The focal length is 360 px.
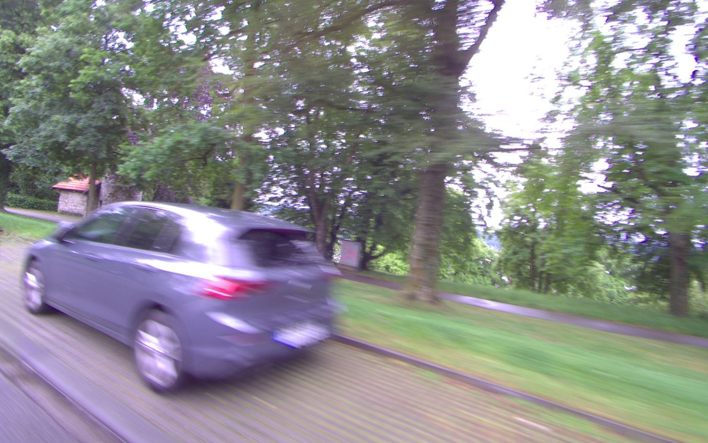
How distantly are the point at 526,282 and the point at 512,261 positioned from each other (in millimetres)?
4372

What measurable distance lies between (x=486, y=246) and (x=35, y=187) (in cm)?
6041

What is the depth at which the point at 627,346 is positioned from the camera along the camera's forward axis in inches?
322

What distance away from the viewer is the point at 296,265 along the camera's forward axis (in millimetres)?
3171

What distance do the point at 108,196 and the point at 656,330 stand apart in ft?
132

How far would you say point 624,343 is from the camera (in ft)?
28.3

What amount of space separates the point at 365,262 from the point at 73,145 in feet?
44.4

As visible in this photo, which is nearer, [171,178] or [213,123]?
[213,123]

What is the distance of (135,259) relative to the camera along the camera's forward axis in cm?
308

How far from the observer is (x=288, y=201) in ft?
63.2

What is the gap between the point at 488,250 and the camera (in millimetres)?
57777

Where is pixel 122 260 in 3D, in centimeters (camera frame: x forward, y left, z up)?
(321, 205, -24)

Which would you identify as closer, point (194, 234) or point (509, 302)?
point (194, 234)

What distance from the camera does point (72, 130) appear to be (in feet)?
49.0

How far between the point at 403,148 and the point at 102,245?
4982mm

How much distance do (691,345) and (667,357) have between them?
349 centimetres

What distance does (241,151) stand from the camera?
1304 cm

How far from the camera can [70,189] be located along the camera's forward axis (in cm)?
3483

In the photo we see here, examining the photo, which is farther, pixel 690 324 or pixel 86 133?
pixel 86 133

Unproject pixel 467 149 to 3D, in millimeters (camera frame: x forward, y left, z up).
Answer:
(5238, -1602, 1136)

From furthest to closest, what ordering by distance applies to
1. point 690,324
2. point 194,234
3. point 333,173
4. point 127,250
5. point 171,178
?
point 333,173 → point 171,178 → point 690,324 → point 127,250 → point 194,234

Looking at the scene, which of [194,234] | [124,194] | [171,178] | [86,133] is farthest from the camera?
[124,194]

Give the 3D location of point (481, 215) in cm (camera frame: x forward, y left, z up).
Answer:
(2021, -701, 87)
